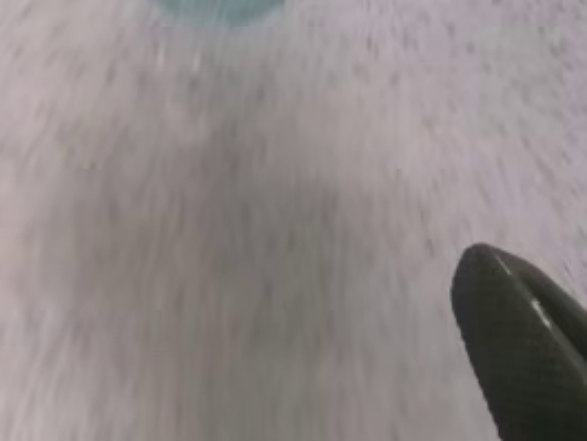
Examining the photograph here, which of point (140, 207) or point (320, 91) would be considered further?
point (320, 91)

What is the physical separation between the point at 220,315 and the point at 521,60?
0.551 ft

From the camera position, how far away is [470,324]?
12.8cm

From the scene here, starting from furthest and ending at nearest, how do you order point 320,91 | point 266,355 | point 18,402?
point 320,91 > point 266,355 > point 18,402

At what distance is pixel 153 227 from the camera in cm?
28.0

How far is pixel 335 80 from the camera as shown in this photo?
1.032 feet

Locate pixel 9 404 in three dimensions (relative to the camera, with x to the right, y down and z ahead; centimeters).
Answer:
(-10.4, 6.8, 24.8)

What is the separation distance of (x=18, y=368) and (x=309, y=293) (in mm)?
115

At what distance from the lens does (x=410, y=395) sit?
0.281 meters

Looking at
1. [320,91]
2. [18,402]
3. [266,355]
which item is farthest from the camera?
[320,91]

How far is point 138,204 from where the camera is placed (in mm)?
281

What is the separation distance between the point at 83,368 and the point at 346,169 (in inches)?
5.18

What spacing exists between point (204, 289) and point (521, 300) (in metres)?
0.177

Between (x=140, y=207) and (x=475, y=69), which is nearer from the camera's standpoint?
(x=140, y=207)

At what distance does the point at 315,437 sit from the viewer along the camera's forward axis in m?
0.269

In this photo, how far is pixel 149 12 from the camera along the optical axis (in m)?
0.307

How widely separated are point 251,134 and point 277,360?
0.092 metres

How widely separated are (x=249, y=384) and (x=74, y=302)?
7.3 cm

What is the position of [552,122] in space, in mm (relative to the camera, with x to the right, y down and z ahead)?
(102, -38, 328)

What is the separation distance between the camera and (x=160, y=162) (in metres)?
0.288

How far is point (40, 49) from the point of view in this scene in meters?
0.292

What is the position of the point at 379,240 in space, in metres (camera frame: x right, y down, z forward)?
(0.032, 0.008, 0.297)

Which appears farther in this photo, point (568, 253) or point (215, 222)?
point (568, 253)
